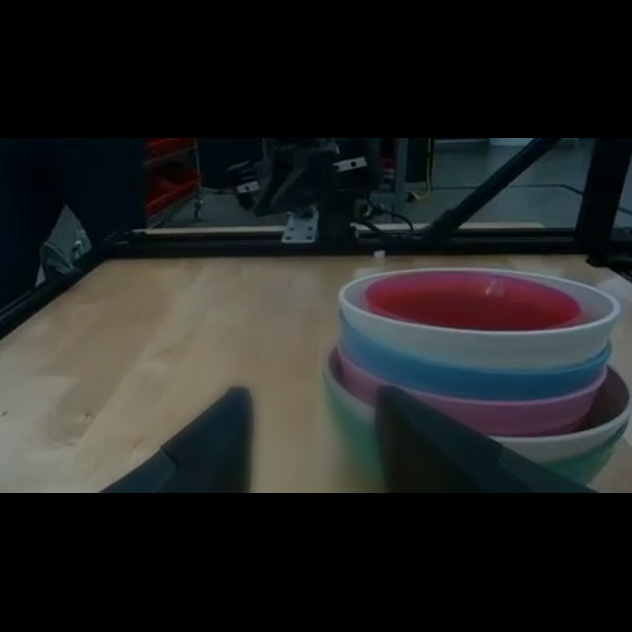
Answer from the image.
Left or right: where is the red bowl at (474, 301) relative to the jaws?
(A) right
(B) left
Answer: (A)
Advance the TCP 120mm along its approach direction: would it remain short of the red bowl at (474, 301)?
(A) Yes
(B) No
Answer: (A)
